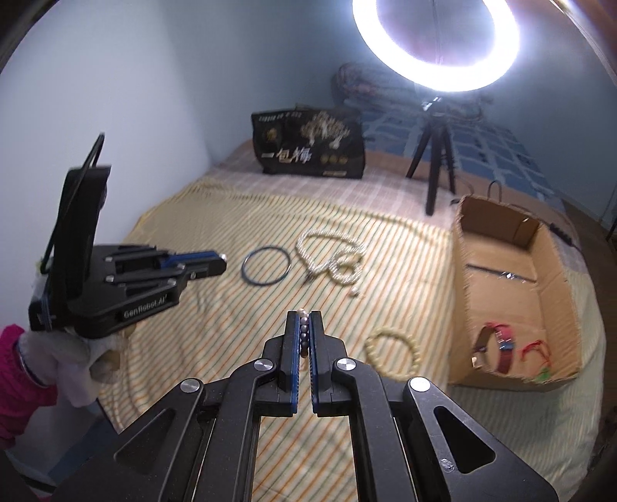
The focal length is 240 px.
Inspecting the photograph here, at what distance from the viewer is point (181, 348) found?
252 mm

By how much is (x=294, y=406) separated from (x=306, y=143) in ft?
1.540

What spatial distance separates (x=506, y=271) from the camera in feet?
0.819

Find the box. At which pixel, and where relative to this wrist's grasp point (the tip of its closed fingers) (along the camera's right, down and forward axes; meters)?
(498, 278), offset (0.267, -0.006, 0.117)

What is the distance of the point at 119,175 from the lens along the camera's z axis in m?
0.373

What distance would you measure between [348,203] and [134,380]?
0.429 metres

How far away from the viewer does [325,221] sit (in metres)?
0.371

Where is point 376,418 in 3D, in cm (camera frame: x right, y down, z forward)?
(2.0, 4.4, 5.2)

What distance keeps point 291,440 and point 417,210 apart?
0.385 metres

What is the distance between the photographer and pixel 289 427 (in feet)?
0.596

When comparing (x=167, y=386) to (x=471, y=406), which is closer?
(x=471, y=406)

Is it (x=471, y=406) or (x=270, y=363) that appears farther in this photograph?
(x=471, y=406)

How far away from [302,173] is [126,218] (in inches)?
16.21

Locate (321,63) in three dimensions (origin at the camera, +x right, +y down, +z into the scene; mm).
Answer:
(83, -896, 830)

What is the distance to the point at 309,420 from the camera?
0.606 ft

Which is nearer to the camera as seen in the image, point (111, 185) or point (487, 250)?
point (487, 250)

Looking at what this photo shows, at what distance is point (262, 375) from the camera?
72 millimetres

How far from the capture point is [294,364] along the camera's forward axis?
7.9 cm

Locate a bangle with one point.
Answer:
[265, 267]

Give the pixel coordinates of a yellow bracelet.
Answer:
(388,350)
